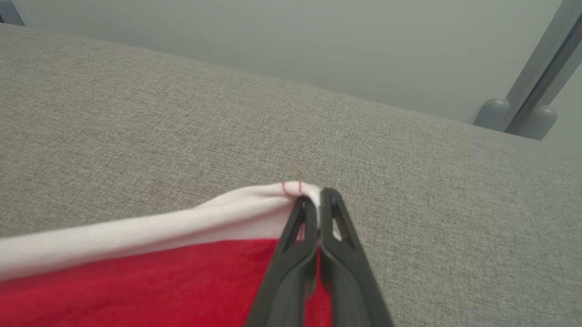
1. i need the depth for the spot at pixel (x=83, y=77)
234 millimeters
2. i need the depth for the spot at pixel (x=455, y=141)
198 millimeters
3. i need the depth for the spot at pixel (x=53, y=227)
146 millimeters
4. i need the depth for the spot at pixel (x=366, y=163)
180 millimeters
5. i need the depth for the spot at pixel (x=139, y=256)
139 millimeters
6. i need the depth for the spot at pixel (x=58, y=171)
170 millimeters
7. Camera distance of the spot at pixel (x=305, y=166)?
176 millimeters
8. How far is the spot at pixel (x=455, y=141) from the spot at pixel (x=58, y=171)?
223 millimeters
